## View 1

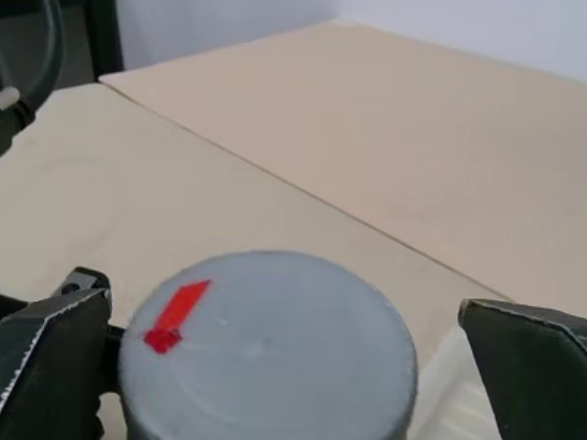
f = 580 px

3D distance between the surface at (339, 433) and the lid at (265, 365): 1.5 cm
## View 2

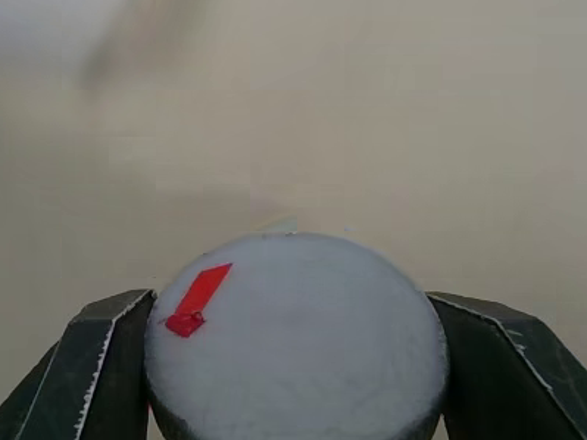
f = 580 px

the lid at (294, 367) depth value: 8.0 cm
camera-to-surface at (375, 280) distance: 9.3 cm
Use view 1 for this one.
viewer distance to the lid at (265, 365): 9.0 cm
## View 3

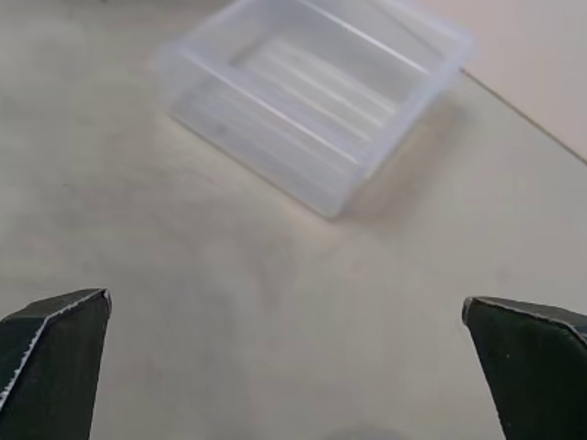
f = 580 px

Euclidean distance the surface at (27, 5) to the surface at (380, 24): 18.6 cm
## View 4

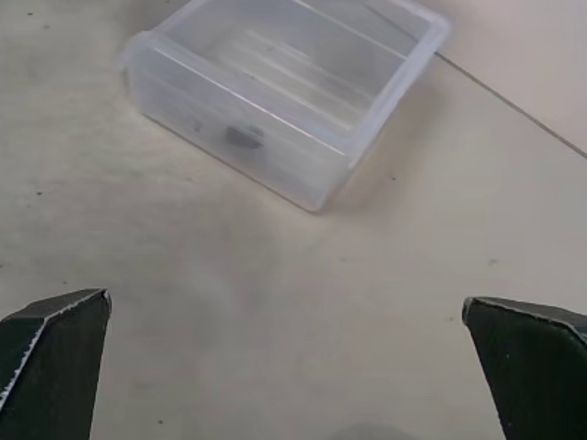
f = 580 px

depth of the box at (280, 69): 28.2 cm
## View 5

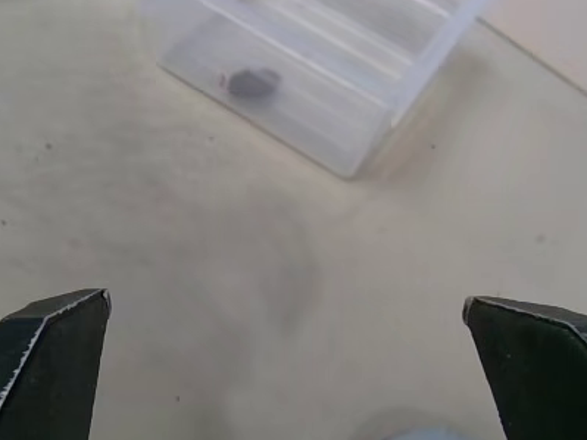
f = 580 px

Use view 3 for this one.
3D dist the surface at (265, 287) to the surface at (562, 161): 18.5 cm
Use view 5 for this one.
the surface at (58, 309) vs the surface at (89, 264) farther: the surface at (89, 264)
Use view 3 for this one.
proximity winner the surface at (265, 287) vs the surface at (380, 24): the surface at (265, 287)
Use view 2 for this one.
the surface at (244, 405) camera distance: 7.6 cm
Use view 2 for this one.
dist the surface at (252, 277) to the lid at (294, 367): 1.8 cm
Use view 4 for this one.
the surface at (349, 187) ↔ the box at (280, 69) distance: 7.1 cm
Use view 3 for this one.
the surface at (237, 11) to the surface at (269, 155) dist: 9.5 cm
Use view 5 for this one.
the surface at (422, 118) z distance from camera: 25.3 cm
